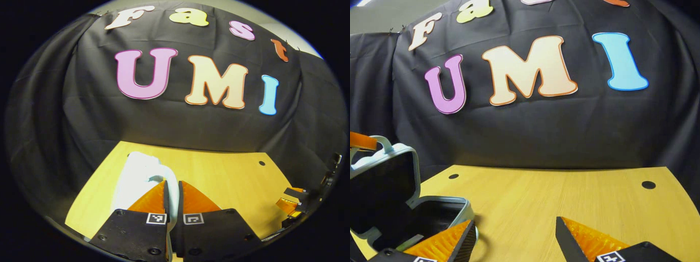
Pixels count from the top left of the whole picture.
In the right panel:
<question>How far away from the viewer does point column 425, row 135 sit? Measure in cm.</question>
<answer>85.3 cm</answer>
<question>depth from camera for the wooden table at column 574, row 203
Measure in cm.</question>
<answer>43.5 cm</answer>
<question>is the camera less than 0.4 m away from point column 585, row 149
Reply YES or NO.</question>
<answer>NO</answer>
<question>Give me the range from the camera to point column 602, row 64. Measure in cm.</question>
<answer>56.2 cm</answer>
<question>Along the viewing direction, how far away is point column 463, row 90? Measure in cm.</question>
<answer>70.9 cm</answer>
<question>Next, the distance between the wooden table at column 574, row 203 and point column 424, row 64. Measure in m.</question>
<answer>1.086 m</answer>
